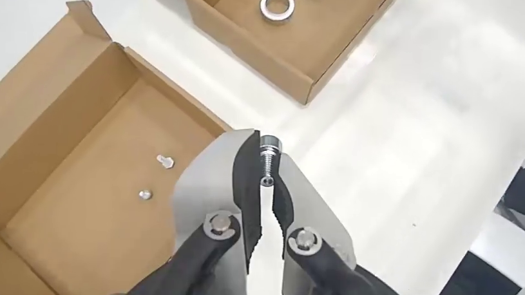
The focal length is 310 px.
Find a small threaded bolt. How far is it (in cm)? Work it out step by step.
Position in the image: (270, 145)
Edges: (271, 135), (271, 186)
Apparent span = 186 - 135 = 51 px
True span ≈ 2.1 cm
Distance = focal length * true span / apparent span = 310 * 2.1 / 51 = 12.8 cm
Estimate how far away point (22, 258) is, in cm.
38.8
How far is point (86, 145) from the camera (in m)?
0.420
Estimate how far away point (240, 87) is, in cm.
43.9
